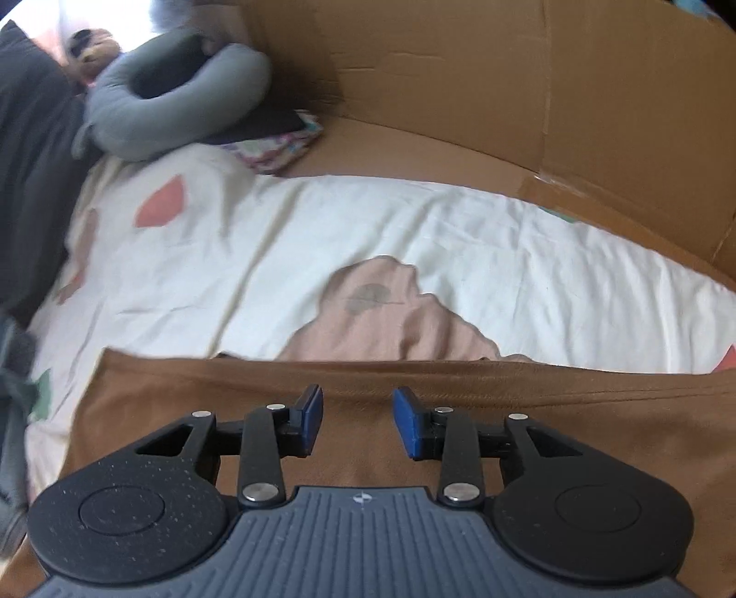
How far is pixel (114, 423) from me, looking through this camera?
roughly 0.220 metres
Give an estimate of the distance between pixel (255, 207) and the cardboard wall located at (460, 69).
roughly 0.255 metres
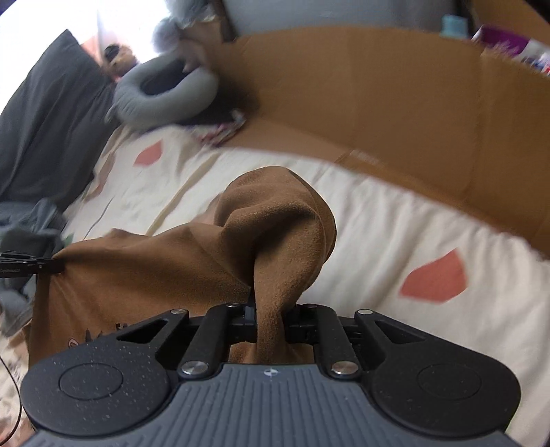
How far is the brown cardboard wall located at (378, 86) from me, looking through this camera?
roughly 0.296 metres
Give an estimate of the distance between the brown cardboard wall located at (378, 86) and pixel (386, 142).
roughly 0.089 metres
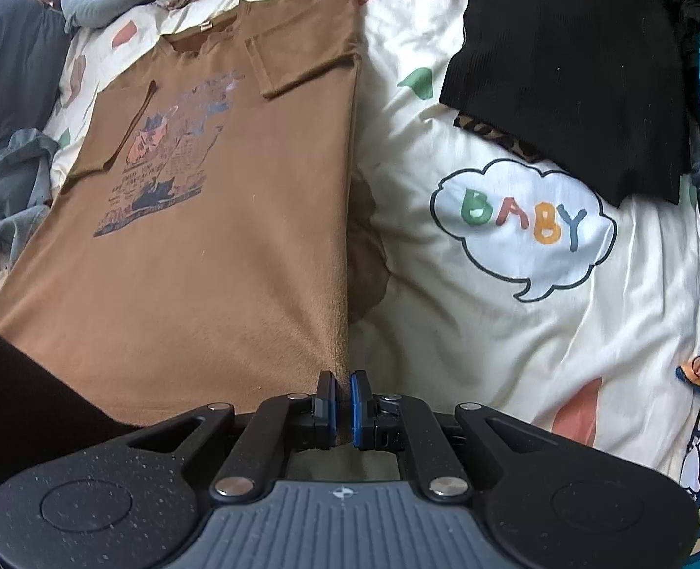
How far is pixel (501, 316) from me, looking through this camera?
roughly 0.282 metres
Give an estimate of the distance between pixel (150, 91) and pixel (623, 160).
roughly 0.698 metres
